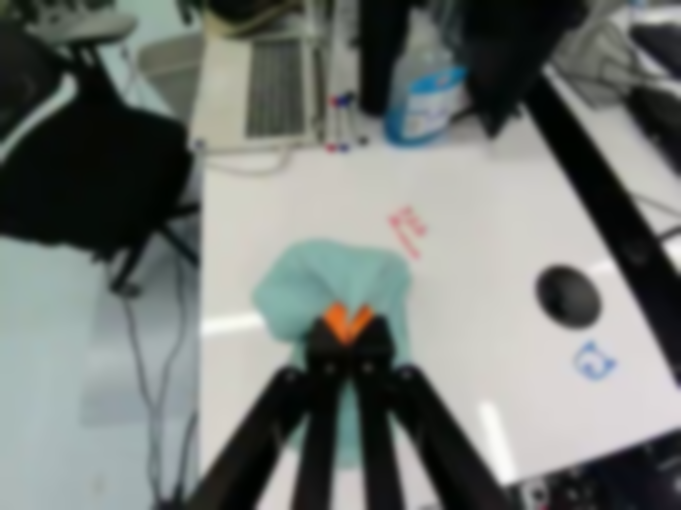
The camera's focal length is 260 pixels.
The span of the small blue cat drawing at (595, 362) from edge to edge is 4 cm.
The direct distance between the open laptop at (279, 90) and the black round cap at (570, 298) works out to 59 cm.
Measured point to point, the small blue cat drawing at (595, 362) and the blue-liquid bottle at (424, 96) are 42 cm apart.
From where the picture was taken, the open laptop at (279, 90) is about 48 cm away.
